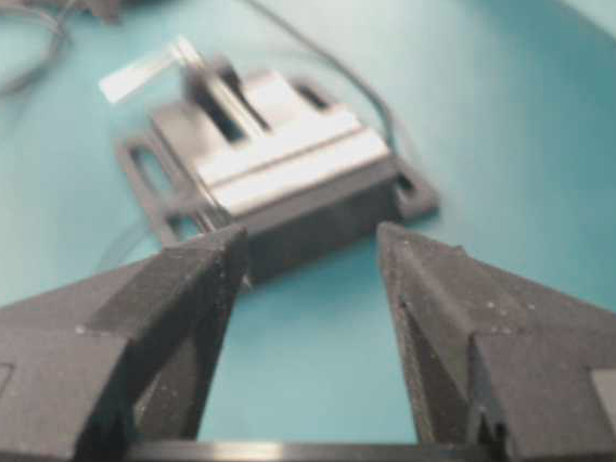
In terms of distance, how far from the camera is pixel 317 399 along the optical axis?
1.142 ft

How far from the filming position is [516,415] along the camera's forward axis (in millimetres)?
72

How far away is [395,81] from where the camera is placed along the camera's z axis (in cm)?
55.8

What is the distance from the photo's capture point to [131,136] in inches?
20.82

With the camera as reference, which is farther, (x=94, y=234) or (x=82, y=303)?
(x=94, y=234)

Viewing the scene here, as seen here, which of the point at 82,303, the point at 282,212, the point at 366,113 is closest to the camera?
the point at 82,303

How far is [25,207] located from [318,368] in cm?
25.6

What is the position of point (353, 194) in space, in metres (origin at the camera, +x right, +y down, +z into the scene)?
(0.025, -0.020, 0.389)

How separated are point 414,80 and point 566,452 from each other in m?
0.511

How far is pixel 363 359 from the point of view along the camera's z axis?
14.24 inches

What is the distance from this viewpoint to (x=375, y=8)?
0.661 metres

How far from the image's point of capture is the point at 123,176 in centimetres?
51.0

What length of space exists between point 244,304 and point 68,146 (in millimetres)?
230

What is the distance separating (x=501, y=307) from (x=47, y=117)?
0.549 meters

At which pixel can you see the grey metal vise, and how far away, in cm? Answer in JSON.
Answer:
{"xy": [284, 169], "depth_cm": 39.9}

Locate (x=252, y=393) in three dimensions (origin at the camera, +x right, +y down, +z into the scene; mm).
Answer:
(-28, 82, 358)

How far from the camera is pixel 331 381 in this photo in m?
0.355

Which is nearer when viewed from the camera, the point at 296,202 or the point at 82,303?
the point at 82,303
